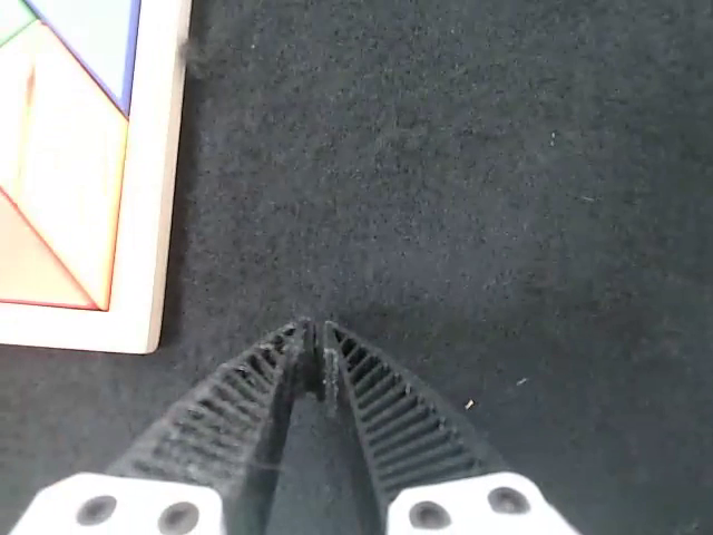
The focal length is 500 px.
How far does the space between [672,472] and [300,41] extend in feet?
0.553

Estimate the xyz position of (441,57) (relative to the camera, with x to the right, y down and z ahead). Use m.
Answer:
(0.021, -0.062, 0.149)

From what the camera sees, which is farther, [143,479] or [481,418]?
[481,418]

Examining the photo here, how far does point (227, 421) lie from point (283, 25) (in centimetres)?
11.7

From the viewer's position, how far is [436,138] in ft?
0.497

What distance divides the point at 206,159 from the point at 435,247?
75 mm

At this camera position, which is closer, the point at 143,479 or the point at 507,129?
the point at 143,479

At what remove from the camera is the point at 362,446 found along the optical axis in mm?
91

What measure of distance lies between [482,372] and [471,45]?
0.318 feet

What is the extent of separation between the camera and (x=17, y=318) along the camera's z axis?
0.148 metres

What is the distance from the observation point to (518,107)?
0.149m

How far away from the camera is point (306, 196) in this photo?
0.501ft

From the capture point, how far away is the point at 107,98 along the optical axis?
14.9cm

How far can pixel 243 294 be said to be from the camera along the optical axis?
0.153 meters

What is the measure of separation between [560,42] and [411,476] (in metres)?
0.128

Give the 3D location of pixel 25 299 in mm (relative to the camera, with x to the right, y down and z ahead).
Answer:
(-101, 9, 148)

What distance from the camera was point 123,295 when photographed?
0.486 feet

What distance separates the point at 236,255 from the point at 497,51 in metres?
0.099

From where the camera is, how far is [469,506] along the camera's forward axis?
0.076m

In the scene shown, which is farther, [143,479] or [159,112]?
[159,112]

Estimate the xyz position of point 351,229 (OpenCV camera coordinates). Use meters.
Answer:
(-0.006, -0.012, 0.152)
